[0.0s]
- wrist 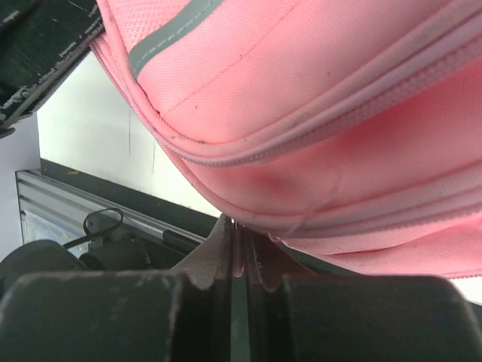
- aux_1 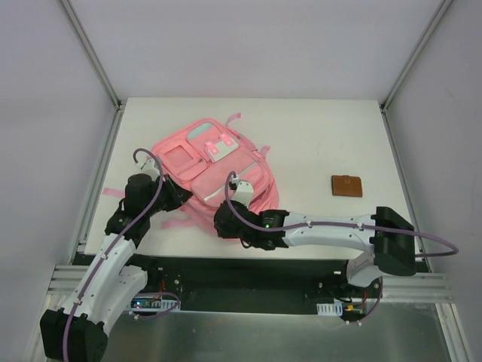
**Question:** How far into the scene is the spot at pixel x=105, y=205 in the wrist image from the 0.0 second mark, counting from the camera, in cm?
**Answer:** 39.2

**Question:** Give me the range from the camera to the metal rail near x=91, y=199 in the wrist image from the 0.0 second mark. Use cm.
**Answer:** 41.1

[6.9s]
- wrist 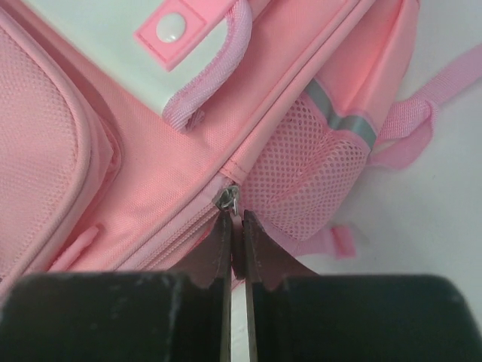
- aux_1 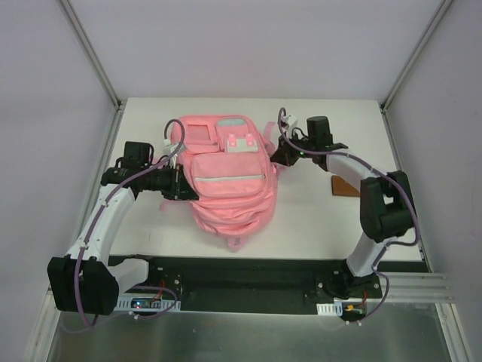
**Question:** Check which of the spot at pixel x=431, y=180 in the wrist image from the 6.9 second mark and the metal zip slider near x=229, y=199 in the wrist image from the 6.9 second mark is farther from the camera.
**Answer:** spot at pixel x=431, y=180 in the wrist image from the 6.9 second mark

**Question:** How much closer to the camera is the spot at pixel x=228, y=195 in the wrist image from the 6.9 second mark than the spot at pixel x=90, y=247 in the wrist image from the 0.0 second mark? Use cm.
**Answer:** 21.0

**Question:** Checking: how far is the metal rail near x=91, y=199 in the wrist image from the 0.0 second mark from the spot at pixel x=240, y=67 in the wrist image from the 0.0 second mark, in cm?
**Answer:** 38.1

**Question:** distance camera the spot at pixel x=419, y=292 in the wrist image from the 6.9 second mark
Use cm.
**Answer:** 3.2

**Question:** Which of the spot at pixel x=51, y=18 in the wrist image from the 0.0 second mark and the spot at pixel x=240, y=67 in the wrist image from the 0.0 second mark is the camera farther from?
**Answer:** spot at pixel x=51, y=18 in the wrist image from the 0.0 second mark

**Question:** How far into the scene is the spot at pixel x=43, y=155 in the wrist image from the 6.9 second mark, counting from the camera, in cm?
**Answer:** 16.0

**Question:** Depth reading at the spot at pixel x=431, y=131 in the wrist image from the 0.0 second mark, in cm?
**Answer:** 7.9

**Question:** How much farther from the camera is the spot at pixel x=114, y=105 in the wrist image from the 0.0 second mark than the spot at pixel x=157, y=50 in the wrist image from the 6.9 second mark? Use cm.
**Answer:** 19.8

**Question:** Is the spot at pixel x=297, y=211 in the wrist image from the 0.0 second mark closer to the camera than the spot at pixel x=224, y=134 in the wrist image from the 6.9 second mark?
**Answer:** yes

